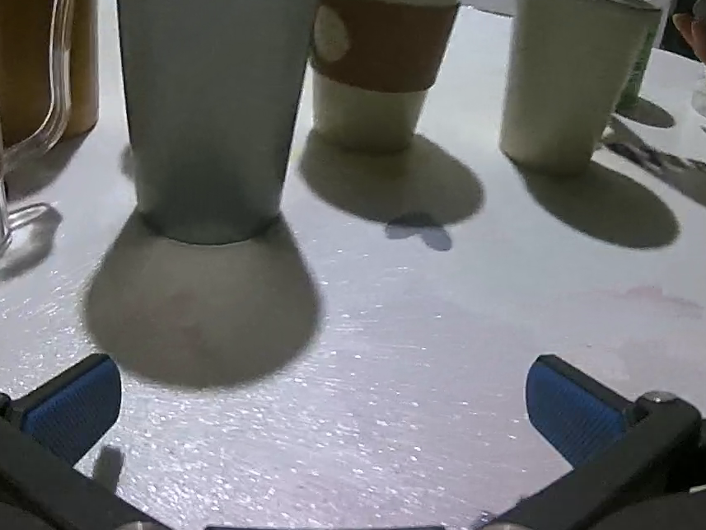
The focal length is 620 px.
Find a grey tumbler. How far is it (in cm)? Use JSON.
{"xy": [217, 3], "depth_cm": 17.4}
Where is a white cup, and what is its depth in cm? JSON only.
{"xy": [578, 30], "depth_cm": 26.5}
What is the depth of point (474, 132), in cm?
34.9
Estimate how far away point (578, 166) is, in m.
0.316
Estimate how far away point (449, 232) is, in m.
0.254
